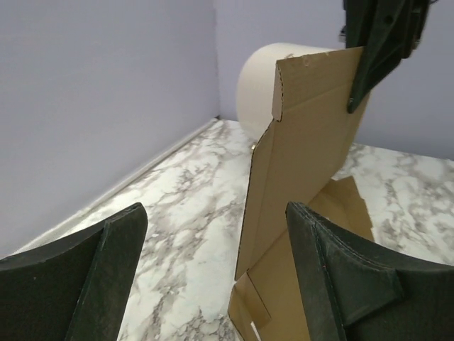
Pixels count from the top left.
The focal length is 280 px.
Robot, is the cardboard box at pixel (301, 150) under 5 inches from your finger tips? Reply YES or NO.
YES

